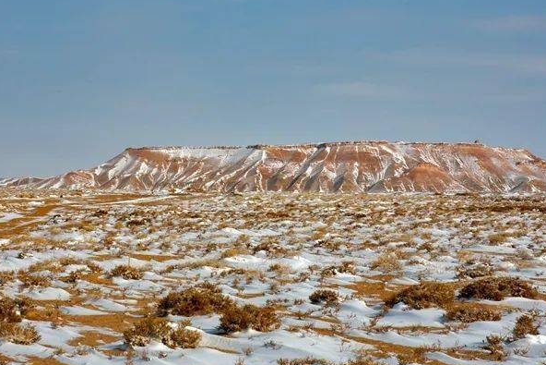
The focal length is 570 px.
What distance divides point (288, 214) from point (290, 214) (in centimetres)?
33

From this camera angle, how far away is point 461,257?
19.1 m

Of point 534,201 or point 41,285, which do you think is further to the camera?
point 534,201

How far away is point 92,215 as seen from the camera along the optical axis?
34.2 metres

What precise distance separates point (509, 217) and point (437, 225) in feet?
21.7

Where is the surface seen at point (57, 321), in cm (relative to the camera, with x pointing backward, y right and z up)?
(-1151, -431, -277)

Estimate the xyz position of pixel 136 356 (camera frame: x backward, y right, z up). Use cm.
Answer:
(-921, -219, -278)

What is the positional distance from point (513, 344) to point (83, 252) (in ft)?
48.8

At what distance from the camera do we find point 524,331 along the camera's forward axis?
1026cm

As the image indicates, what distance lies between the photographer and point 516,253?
1988cm

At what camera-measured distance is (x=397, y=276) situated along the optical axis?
647 inches

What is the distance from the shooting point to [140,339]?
31.6ft

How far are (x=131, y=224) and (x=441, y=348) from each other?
21888 mm

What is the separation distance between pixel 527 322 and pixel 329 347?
13.3 ft

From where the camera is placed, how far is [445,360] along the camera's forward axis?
915 cm

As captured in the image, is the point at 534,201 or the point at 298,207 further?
the point at 534,201

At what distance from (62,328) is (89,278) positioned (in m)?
4.91

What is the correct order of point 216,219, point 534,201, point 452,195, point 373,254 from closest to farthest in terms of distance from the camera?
1. point 373,254
2. point 216,219
3. point 534,201
4. point 452,195

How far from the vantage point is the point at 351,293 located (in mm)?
14285

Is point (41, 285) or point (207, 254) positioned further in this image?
point (207, 254)

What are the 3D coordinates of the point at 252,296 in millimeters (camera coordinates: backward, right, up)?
(-14106, -510, -2796)

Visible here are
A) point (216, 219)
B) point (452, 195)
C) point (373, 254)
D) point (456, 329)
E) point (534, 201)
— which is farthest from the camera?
point (452, 195)

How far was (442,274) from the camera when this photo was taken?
1645cm
